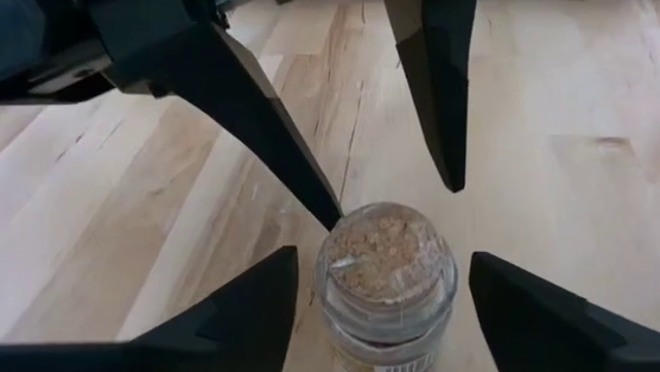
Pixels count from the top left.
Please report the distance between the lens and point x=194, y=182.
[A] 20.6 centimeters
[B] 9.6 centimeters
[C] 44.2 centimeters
A
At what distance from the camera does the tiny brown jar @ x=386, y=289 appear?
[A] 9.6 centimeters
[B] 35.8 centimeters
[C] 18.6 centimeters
A
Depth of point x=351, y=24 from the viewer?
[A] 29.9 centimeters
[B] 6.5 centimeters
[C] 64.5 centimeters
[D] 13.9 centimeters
A
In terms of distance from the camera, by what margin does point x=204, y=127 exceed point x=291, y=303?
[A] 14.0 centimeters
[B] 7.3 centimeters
A
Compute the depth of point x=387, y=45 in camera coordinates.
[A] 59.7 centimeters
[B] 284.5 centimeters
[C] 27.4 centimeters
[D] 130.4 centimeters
C
